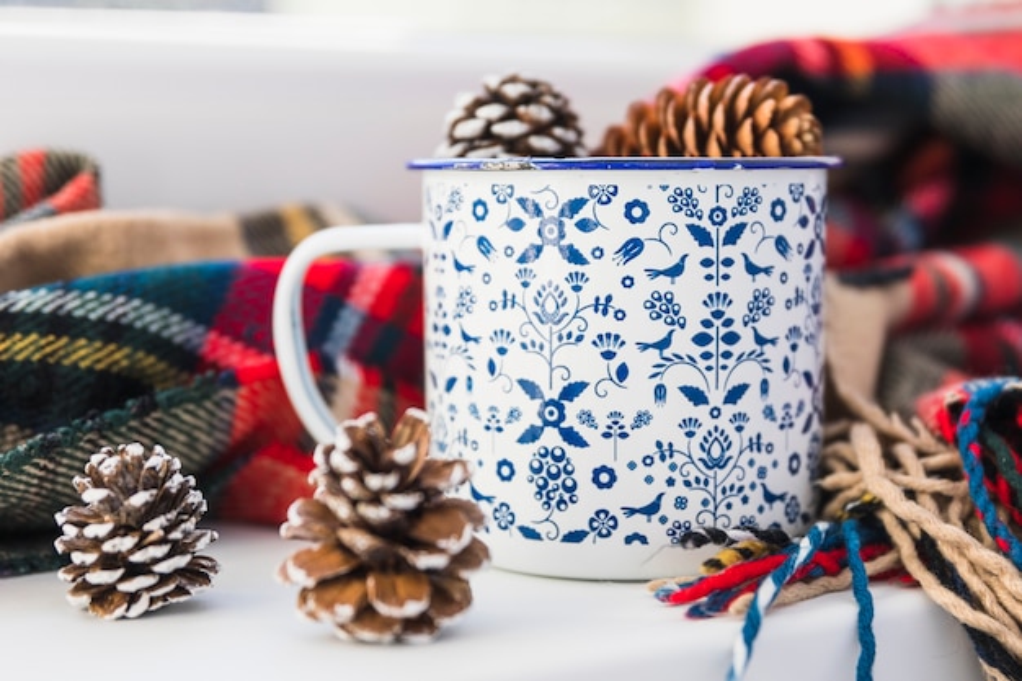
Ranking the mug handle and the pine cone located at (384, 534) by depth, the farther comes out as the mug handle.
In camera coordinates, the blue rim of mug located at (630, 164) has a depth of 34 centimeters.
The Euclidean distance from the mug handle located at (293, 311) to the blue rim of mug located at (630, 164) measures 9 centimeters.
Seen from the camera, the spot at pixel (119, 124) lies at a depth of 45 centimeters.
